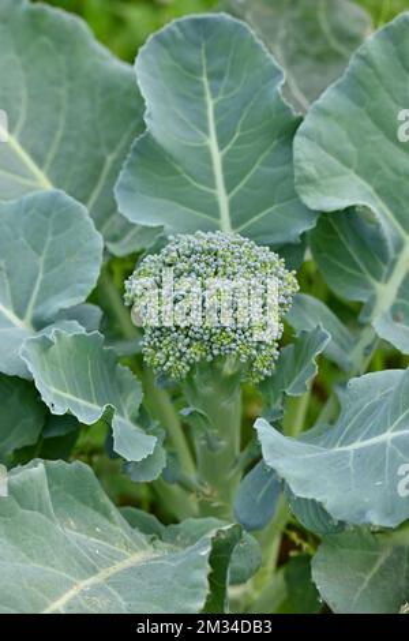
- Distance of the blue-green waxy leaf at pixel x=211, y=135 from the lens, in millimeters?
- 933 millimeters
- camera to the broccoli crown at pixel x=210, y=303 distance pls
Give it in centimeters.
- 83.2 centimeters
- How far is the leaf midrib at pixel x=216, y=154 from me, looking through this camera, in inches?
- 36.7 inches
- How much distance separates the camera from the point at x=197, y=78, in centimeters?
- 93.7 centimeters
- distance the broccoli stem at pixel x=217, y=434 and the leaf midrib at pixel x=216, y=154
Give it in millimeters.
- 166 millimeters
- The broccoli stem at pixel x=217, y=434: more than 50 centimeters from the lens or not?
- yes
